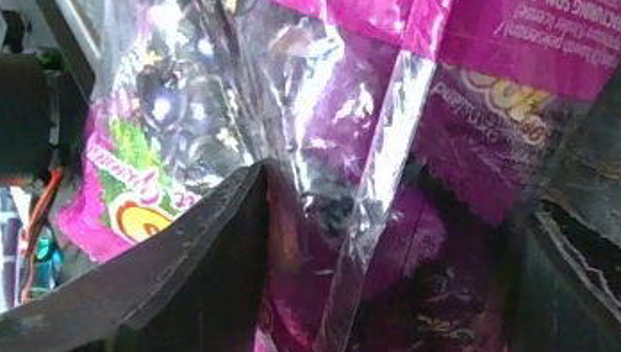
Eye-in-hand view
Is the camera closer to the surface at (50, 154) than to the surface at (215, 134)?
no
Along the viewing direction, how far away is the surface at (582, 286)?
around 8.5 cm
what depth is the surface at (463, 193) at
around 12.0 cm
If I'm looking through this camera, how far away is the surface at (74, 345)?
around 6.8 cm
So how far is the surface at (50, 154) from the surface at (134, 254)?
around 27.6 cm
